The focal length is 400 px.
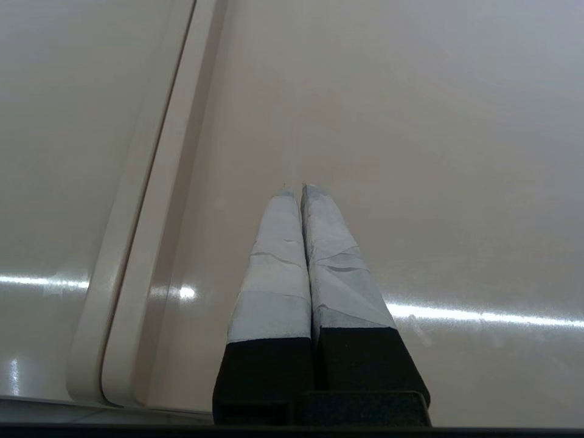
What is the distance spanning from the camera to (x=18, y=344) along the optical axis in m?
0.198

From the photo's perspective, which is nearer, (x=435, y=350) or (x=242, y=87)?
(x=435, y=350)

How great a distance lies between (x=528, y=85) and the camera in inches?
11.32

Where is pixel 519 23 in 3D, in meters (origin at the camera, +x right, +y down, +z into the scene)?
(0.175, -0.151, 0.318)

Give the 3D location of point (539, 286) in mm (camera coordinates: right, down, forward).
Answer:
(133, 37, 221)

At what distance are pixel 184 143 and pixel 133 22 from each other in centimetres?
13.9

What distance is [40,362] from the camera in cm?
19.4

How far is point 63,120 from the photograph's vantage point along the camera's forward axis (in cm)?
26.5

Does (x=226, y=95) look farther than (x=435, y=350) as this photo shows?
Yes

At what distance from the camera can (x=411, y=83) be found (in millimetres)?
288

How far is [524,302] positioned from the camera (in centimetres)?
21.7

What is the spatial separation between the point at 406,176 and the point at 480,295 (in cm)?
8.1

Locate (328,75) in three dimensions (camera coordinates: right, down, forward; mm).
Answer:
(26, -105, 291)

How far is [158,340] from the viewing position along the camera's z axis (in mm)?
206

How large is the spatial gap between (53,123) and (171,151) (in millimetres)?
95

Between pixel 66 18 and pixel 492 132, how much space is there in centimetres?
33.8

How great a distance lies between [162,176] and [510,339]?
0.696ft

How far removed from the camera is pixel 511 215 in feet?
0.788

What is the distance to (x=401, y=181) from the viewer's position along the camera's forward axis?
24.9 cm

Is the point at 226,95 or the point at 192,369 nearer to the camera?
the point at 192,369

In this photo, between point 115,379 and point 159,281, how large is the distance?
53 mm
